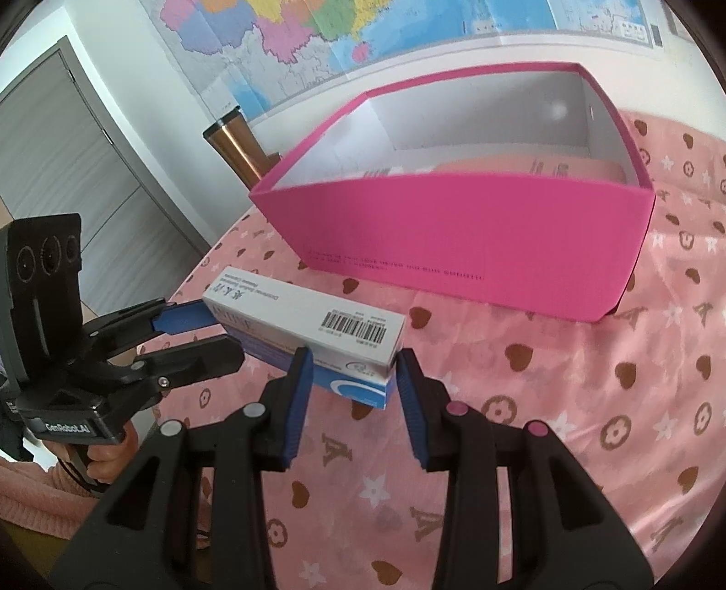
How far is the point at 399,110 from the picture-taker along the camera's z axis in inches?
12.67

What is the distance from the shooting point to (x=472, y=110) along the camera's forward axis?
27.1 centimetres

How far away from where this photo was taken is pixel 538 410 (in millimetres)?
127

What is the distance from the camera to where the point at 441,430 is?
73 mm

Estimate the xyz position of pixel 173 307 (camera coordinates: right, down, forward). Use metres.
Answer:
(-0.121, 0.009, 0.151)

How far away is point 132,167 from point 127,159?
0.051 meters

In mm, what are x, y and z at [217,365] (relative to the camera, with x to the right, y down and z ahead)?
(-65, 32, 113)

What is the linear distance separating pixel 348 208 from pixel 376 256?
47 millimetres

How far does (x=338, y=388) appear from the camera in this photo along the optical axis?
0.472 feet

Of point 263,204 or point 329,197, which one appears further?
point 263,204

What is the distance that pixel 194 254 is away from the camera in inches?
50.76

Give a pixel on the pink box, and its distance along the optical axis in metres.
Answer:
[455, 226], 0.143 metres

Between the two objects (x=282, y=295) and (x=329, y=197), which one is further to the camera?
(x=329, y=197)

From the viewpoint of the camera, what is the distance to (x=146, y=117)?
0.717 metres

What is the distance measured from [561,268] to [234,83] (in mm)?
666

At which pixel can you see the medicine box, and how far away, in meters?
[317,328], 0.120 meters

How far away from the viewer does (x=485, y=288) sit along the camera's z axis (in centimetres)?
17.3

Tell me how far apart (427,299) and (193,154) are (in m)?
1.030

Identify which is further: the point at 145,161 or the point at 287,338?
the point at 145,161
